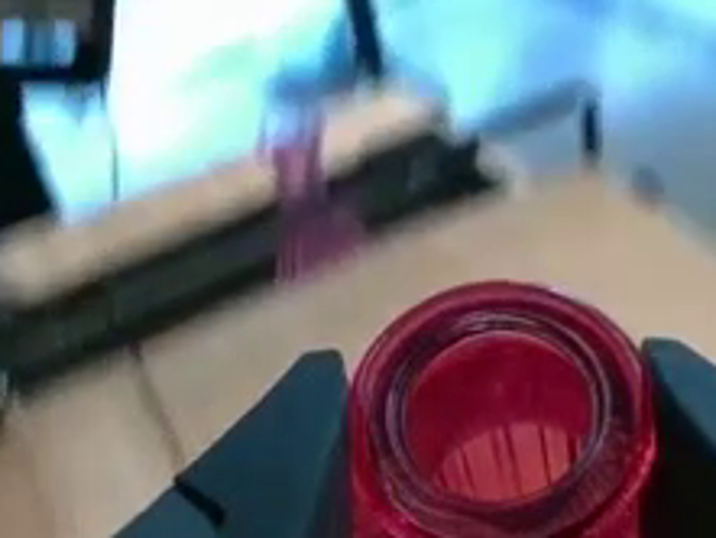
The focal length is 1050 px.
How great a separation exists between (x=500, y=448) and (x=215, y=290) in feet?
1.82

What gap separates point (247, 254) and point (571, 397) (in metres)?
0.57

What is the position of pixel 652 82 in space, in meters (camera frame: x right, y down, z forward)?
(0.702, -0.444, 2.461)

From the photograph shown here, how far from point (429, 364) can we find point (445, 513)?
0.049 feet

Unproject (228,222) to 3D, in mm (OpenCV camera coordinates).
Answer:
(-86, -32, 707)

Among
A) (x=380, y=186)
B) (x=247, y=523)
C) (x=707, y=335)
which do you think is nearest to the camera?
(x=247, y=523)

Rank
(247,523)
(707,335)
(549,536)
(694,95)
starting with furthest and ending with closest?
(694,95)
(707,335)
(549,536)
(247,523)

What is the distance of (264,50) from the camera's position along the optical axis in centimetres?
294.4

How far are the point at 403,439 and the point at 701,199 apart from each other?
81.72 inches

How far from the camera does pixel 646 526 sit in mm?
95

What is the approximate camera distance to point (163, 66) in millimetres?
3013

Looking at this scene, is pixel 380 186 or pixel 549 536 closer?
pixel 549 536

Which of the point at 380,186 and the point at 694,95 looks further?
the point at 694,95

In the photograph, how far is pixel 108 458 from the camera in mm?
571

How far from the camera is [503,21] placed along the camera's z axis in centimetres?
288.0

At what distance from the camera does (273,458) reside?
0.265ft

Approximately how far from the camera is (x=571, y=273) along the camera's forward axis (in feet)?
1.24

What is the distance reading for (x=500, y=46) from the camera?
9.049 feet

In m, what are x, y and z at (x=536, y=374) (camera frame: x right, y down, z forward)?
(0.018, 0.011, 0.108)

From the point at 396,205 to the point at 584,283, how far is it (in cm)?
30.8

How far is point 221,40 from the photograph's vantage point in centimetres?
307.6

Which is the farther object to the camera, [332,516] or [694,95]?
[694,95]
